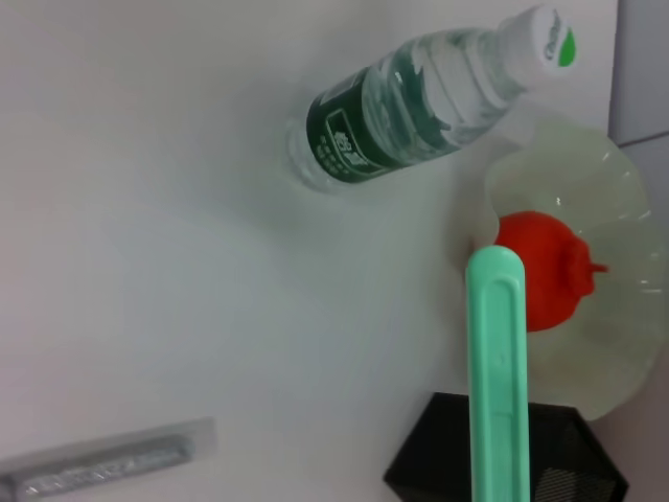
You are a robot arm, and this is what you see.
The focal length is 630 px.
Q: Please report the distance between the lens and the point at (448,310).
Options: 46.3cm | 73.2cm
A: 46.3cm
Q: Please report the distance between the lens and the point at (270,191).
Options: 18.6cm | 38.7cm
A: 38.7cm
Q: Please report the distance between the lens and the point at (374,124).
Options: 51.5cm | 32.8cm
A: 32.8cm
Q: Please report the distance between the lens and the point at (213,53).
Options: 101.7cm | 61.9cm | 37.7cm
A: 37.7cm
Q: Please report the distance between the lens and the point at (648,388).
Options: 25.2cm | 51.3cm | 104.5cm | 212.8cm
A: 51.3cm
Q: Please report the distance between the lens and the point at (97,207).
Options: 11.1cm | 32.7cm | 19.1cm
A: 32.7cm
